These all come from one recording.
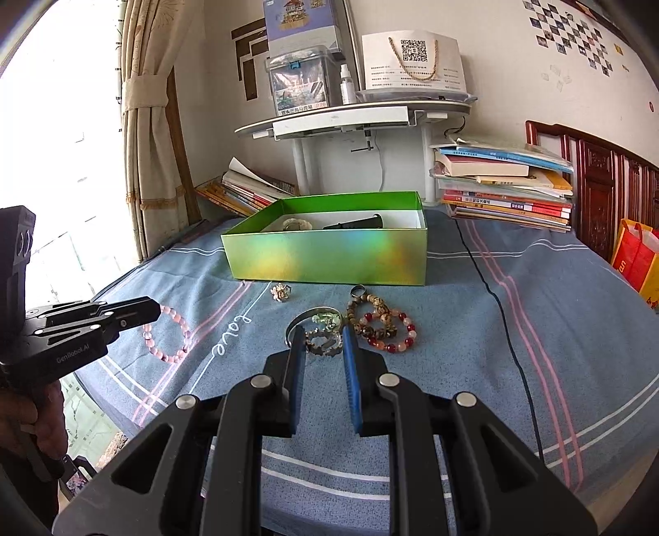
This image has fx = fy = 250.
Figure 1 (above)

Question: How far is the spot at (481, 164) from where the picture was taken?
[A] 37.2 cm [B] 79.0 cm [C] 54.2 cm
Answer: [A] 37.2 cm

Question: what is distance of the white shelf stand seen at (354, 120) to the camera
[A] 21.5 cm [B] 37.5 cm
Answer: [B] 37.5 cm

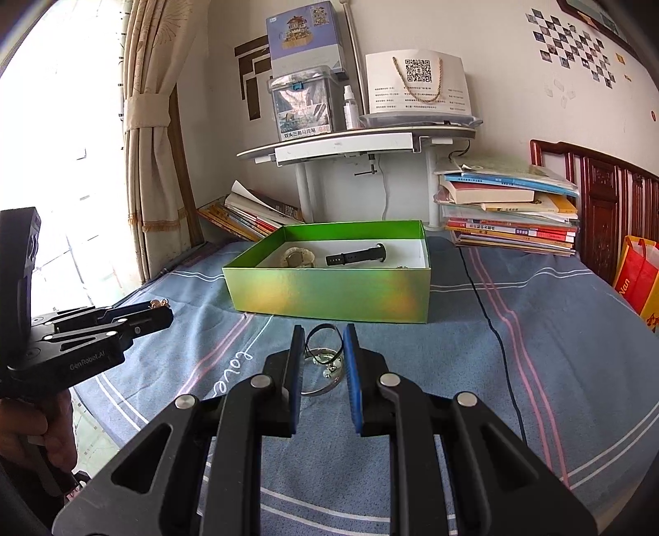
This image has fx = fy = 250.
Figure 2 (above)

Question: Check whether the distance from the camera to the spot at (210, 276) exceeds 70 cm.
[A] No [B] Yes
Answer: [A] No

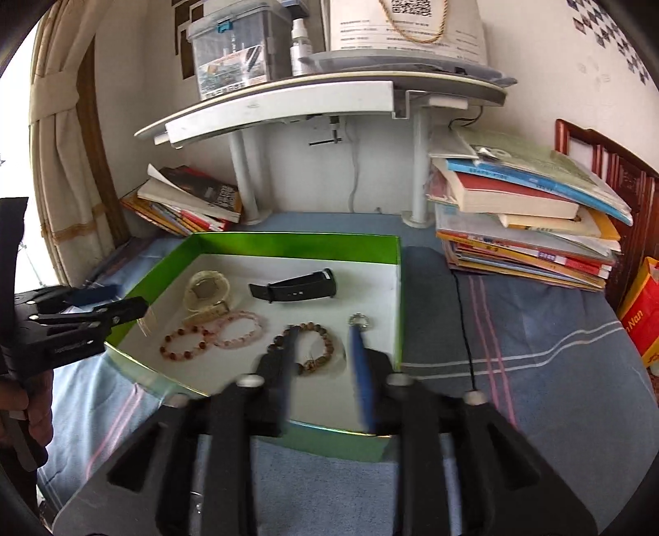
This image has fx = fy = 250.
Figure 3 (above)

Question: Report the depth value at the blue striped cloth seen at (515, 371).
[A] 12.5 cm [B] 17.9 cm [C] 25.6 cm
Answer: [B] 17.9 cm

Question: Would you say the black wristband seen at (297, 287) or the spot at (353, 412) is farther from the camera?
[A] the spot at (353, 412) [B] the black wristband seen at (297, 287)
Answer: [B] the black wristband seen at (297, 287)

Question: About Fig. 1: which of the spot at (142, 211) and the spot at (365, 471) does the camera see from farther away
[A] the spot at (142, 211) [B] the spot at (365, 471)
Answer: [A] the spot at (142, 211)

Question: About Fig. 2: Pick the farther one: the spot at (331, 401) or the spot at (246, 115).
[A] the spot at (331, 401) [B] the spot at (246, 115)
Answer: [B] the spot at (246, 115)

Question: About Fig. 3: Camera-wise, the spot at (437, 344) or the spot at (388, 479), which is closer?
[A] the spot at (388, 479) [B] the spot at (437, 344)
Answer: [A] the spot at (388, 479)

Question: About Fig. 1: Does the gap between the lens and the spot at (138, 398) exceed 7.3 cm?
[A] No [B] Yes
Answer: [B] Yes

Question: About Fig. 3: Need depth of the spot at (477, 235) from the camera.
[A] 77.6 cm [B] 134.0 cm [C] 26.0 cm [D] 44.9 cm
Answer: [C] 26.0 cm

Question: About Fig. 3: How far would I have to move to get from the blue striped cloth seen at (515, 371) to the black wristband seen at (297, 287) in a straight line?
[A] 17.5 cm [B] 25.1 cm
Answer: [B] 25.1 cm

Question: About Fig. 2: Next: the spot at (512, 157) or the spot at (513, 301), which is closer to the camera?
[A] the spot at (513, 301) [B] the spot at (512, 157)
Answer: [A] the spot at (513, 301)

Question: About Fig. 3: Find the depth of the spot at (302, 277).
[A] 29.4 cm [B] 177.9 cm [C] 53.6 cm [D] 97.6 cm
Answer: [A] 29.4 cm

